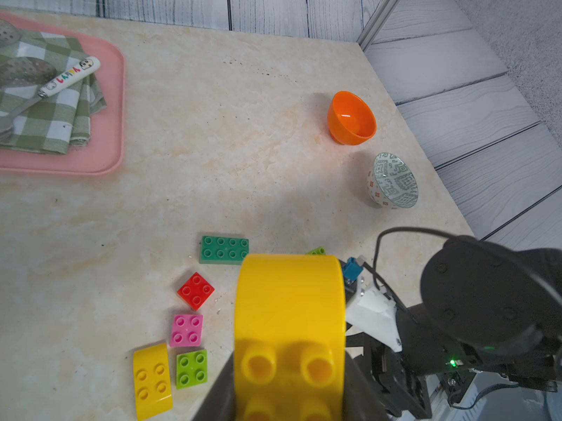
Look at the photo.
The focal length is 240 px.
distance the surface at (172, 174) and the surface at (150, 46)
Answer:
around 22.5 centimeters
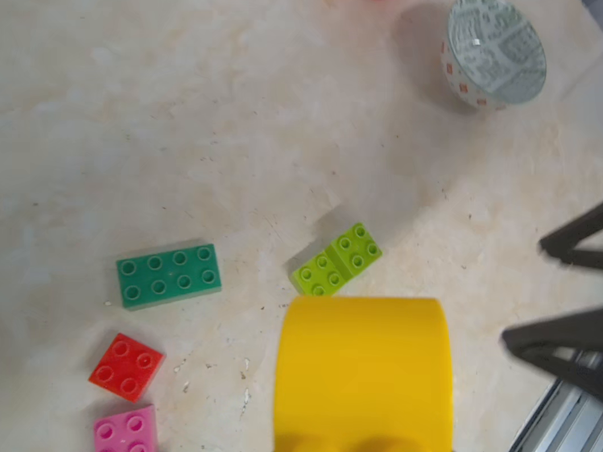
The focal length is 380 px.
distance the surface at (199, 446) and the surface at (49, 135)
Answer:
around 23.1 centimeters
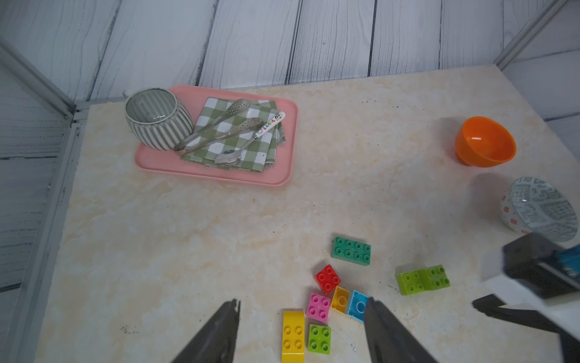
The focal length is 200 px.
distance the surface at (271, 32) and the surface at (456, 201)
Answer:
around 49.4 centimeters
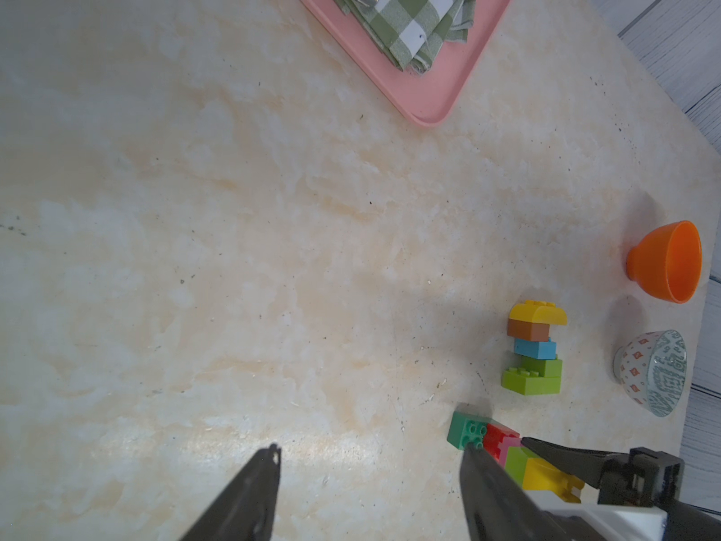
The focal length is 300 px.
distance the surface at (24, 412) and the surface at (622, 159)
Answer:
around 68.5 centimeters
